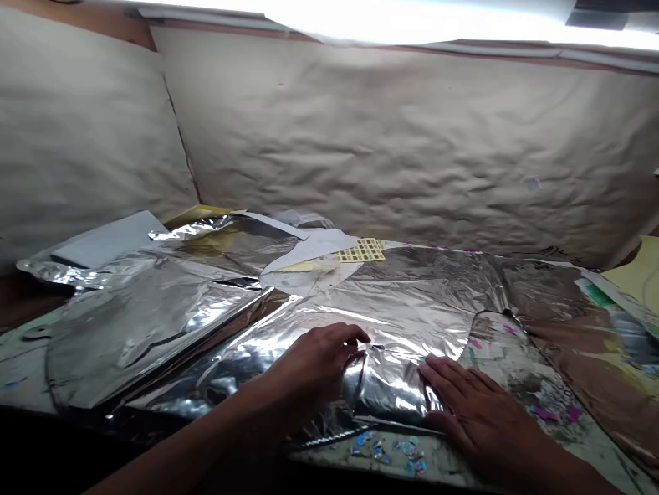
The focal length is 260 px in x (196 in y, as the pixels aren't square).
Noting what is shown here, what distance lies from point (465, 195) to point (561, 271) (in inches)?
15.19

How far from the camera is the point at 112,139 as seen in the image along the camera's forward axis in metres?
0.570

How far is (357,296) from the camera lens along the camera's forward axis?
1.686 feet

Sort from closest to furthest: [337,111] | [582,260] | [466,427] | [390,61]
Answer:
[466,427] < [390,61] < [337,111] < [582,260]

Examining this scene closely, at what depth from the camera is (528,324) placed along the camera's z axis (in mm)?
433

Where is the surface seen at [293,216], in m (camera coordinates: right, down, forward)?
(-0.092, -0.113, 0.752)

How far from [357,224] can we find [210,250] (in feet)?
1.237

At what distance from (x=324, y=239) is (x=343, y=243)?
2.20 inches

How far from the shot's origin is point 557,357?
364 mm

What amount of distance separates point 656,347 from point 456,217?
20.05 inches

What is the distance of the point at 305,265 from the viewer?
60.8cm

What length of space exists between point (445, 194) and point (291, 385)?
1.889 feet

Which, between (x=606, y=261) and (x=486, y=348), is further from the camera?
(x=606, y=261)

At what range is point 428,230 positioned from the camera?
2.239 feet

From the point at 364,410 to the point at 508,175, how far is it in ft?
2.086

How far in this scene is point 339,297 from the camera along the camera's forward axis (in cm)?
51.0

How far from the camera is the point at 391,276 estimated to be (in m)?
0.583

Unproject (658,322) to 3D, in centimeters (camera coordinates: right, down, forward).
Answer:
(62.1, 19.2, 39.1)

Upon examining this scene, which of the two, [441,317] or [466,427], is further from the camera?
[441,317]

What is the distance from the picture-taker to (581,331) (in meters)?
0.418

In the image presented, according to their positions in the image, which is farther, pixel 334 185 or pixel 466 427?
pixel 334 185

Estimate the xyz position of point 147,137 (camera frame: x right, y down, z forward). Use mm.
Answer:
(-378, -310, 634)

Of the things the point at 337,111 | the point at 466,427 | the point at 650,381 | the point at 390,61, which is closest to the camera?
the point at 466,427
